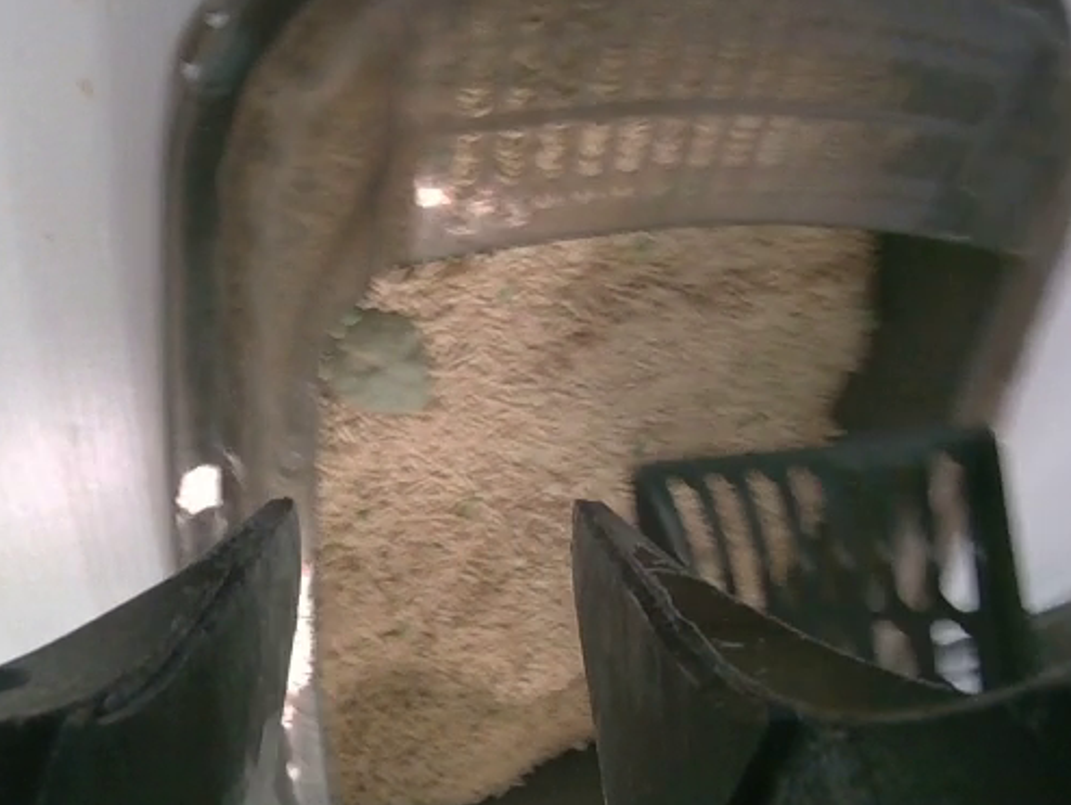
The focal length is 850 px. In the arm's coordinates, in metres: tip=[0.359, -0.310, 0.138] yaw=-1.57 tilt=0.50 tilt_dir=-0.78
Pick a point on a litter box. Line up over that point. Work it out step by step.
Litter box: pixel (876, 74)
Spot straight below the gripper: (294, 294)
Gap right in the picture ≈ 0.130 m
Gap up in the picture ≈ 0.061 m
Picture right, in the arm's axes = (cos(yaw), sin(yaw)) = (cos(-1.57), sin(-1.57)) = (0.001, -1.000)
Picture up, in the arm's axes = (-sin(yaw), cos(yaw)) = (1.000, 0.001)
Move = gap right × picture right + gap up × picture up = 0.130 × (0.001, -1.000) + 0.061 × (1.000, 0.001) = (0.061, -0.130) m
Target = tip + move = (0.359, -0.310) + (0.061, -0.130) = (0.420, -0.440) m
Distance to move = √(0.061² + (-0.130)²) = 0.144 m
Lined up already (within 0.02 m)? 0.144 ≥ 0.02, so no
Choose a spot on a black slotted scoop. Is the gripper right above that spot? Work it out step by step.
Black slotted scoop: pixel (866, 541)
Spot straight below the gripper: (294, 294)
Gap right in the picture ≈ 0.125 m
Gap up in the picture ≈ -0.049 m
Picture right, in the arm's axes = (cos(yaw), sin(yaw)) = (cos(-1.57), sin(-1.57)) = (0.001, -1.000)
Picture up, in the arm's axes = (-sin(yaw), cos(yaw)) = (1.000, 0.001)
Move = gap right × picture right + gap up × picture up = 0.125 × (0.001, -1.000) + (-0.049) × (1.000, 0.001) = (-0.049, -0.125) m
Target = tip + move = (0.359, -0.310) + (-0.049, -0.125) = (0.310, -0.435) m
Distance to move = √((-0.049)² + (-0.125)²) = 0.134 m
Lined up (within 0.02 m)? 0.134 ≥ 0.02, so no
